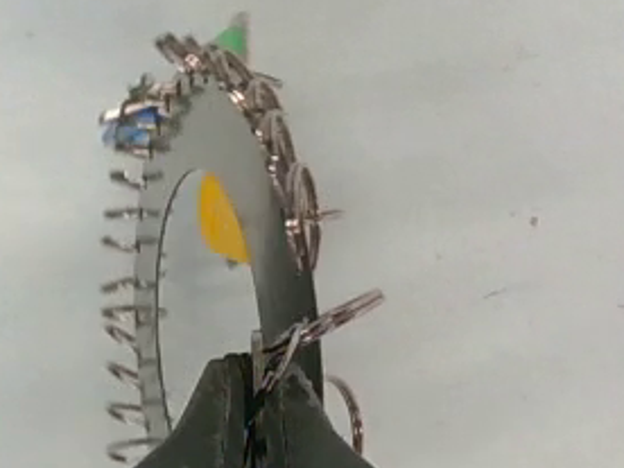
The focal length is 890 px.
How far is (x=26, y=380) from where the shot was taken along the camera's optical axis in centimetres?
31.7

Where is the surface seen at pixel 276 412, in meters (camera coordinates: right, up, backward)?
(-0.005, -0.023, -0.114)

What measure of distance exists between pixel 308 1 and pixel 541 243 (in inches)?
5.53

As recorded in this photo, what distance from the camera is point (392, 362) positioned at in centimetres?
35.8

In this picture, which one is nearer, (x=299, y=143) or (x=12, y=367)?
(x=12, y=367)

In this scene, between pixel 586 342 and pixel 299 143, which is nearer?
pixel 299 143

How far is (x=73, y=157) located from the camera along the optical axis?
32.4 centimetres

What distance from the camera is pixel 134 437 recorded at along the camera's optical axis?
327mm

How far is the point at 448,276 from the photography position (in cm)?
36.7

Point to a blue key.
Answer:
[127,130]

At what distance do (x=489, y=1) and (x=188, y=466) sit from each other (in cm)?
32.1

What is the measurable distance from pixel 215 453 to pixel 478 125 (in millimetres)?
296

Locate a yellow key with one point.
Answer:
[224,220]

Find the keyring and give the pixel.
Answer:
[281, 193]

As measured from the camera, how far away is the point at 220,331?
0.338m

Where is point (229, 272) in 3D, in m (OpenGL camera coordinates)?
(-0.032, -0.015, -0.340)

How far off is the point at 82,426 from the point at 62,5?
15.6cm

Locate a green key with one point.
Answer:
(229, 37)

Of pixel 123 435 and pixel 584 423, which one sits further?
pixel 584 423

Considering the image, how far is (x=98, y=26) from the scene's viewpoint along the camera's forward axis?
1.078 ft

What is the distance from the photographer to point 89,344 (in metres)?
0.324
